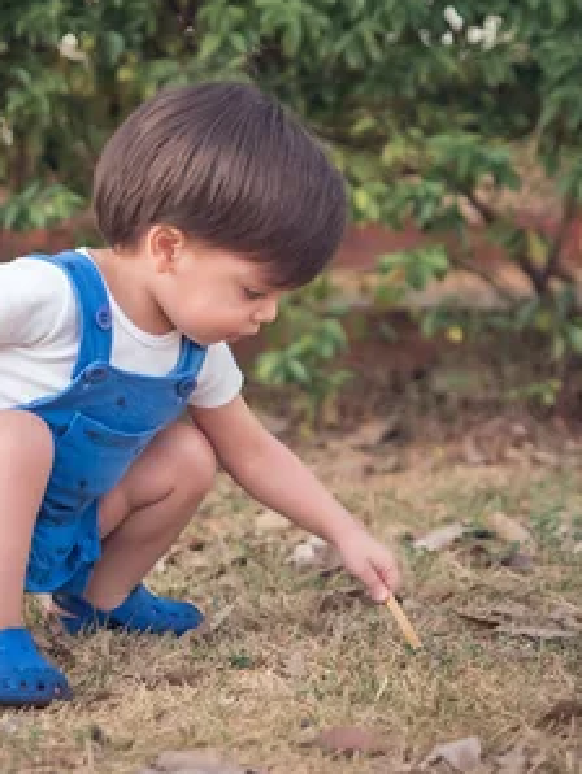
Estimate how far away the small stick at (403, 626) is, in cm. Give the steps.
Opposite edges: (388, 596), (418, 651)
Actual size ≈ 10.0 cm
Size in pixels = √((418 − 388)² + (651 − 596)²) = 63 px
Focal length ≈ 1680 px
Depth = focal length × actual size ÷ size in pixels = 1680 × 10.0 ÷ 63 = 266.7 cm
